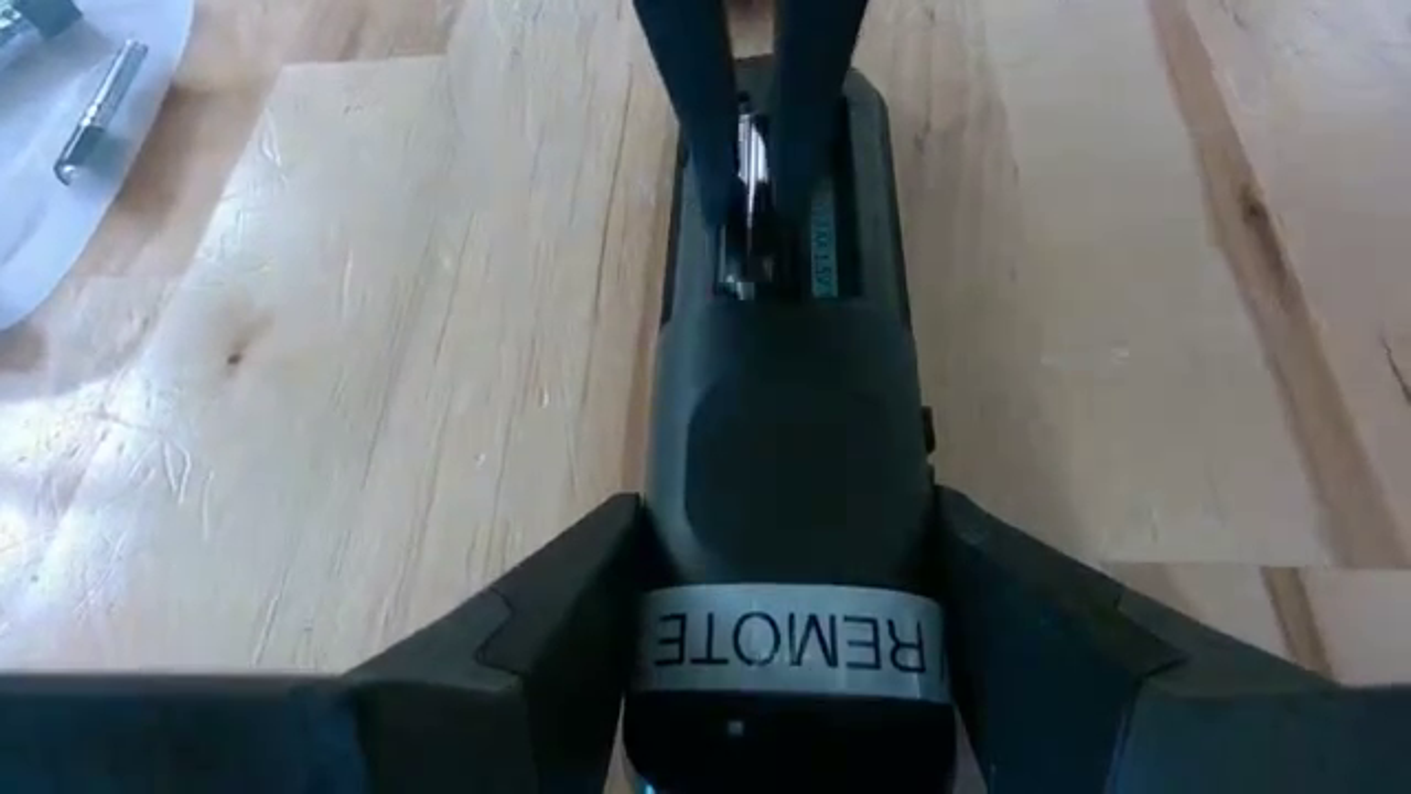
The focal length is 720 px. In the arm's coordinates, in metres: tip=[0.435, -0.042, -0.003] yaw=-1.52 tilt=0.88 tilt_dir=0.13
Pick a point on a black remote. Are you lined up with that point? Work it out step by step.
Black remote: at (783, 442)
Where the gripper would land if it went straight down: (776, 527)
Offset right in the image ≈ 0.001 m
Offset up in the image ≈ 0.005 m
Image right, in the arm's axes = (cos(yaw), sin(yaw)) = (cos(-1.52), sin(-1.52)) = (0.051, -0.999)
Image up, in the arm's axes = (-sin(yaw), cos(yaw)) = (0.999, 0.051)
Move = offset right · image right + offset up · image up = 0.001 · (0.051, -0.999) + 0.005 · (0.999, 0.051) = (0.005, -0.001) m
Target = tip + move = (0.435, -0.042) + (0.005, -0.001) = (0.440, -0.043) m
Length of the move = √(0.005² + (-0.001)²) = 0.005 m
Lined up (within 0.02 m)? 0.005 < 0.02, so yes
